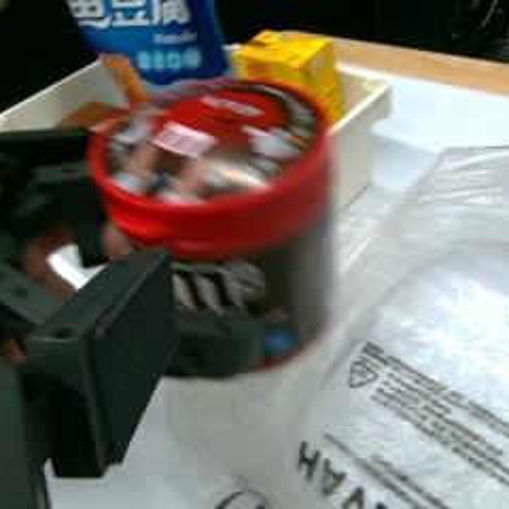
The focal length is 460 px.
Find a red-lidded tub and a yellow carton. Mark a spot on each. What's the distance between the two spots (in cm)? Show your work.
Red-lidded tub: pixel (213, 164), depth ≈ 11.5 cm
Yellow carton: pixel (283, 58), depth ≈ 31.2 cm
Difference in the image plane ≈ 11.1 cm
Depth difference = 31.2 − 11.5 = 19.7 cm
Distance = √(difference in the image plane² + depth difference²) = √(11.1² + 19.7²) = 22.6 cm
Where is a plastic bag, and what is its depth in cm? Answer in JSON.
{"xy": [412, 418], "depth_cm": 23.8}
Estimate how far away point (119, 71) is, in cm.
39.2
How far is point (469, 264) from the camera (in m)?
0.295
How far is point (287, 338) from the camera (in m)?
0.141
